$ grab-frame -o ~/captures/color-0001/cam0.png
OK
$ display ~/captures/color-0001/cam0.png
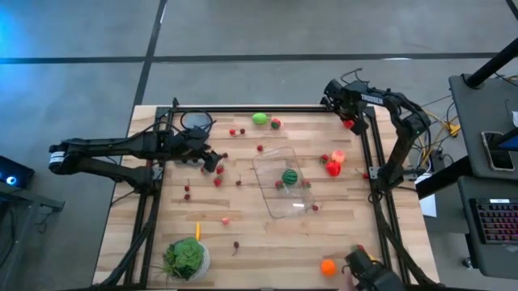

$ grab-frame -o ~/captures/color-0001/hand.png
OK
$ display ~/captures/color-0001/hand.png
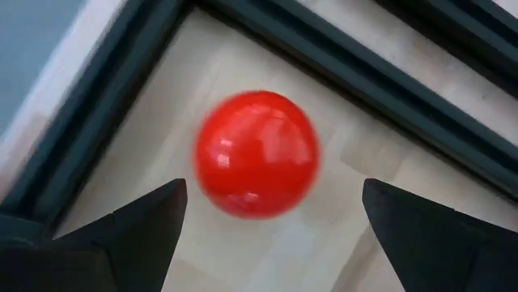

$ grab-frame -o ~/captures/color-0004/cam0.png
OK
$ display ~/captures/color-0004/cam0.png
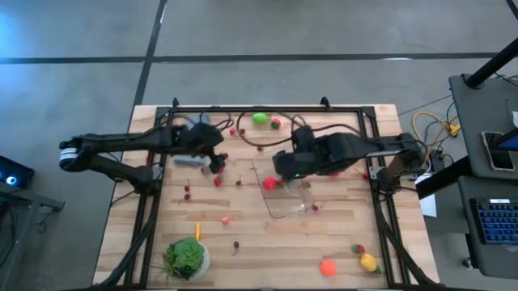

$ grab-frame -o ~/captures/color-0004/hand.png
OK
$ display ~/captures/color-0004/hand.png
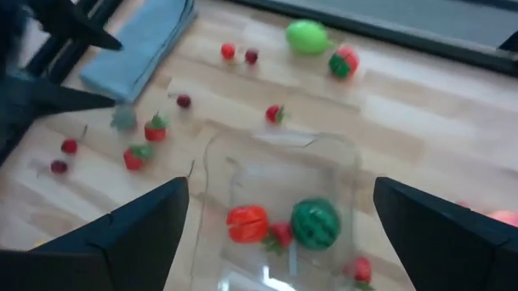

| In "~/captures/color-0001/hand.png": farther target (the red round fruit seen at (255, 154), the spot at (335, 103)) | The spot at (335, 103) |
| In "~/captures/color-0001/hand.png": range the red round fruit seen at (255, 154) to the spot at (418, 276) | 7 cm |
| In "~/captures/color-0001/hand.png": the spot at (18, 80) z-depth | 13 cm |
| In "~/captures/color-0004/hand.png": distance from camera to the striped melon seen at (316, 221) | 32 cm |
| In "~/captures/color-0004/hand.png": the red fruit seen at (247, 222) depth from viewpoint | 34 cm |
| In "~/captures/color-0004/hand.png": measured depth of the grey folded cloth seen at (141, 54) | 50 cm |
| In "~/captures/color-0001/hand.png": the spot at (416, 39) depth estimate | 14 cm |
